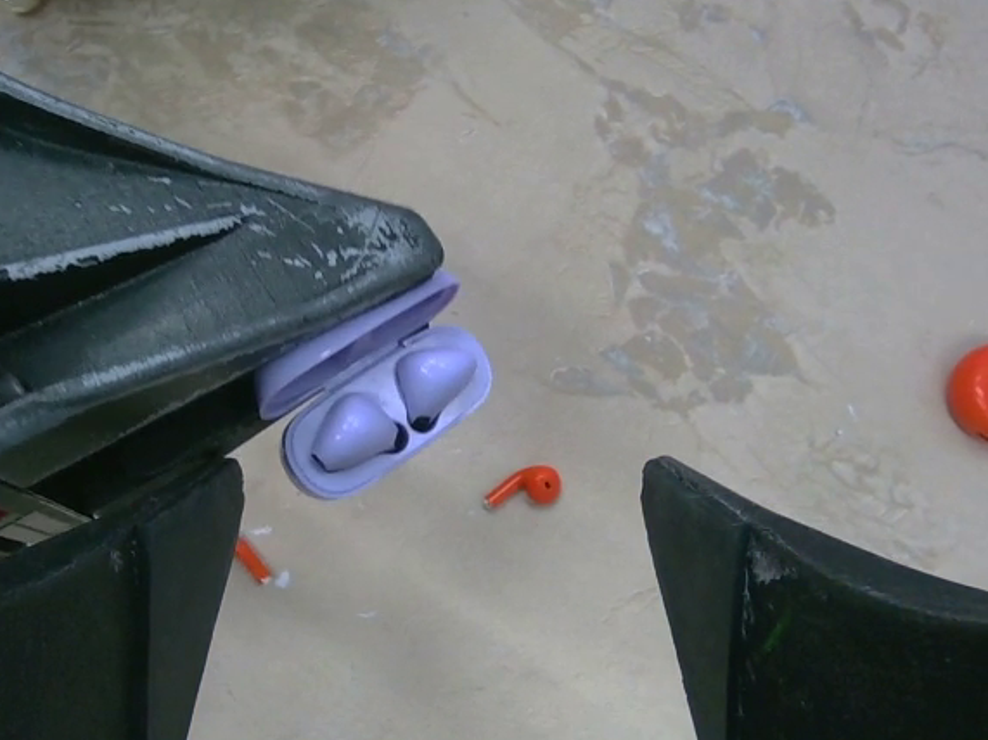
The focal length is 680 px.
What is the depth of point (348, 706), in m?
0.267
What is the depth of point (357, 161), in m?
0.328
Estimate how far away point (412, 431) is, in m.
0.141
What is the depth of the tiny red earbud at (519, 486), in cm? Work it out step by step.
Actual size ≈ 2.7 cm
Edge pixels: (496, 488), (561, 483)
Size in the image = √((561 − 496)² + (488 − 483)²) = 65 px
Depth = focal length × actual size ÷ size in the image = 680 × 2.7 ÷ 65 = 28.2 cm
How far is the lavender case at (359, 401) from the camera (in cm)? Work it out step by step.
Actual size ≈ 4.5 cm
Edge pixels: (282, 443), (475, 339)
Size in the image = √((475 − 282)² + (443 − 339)²) = 219 px
Depth = focal length × actual size ÷ size in the image = 680 × 4.5 ÷ 219 = 14.0 cm
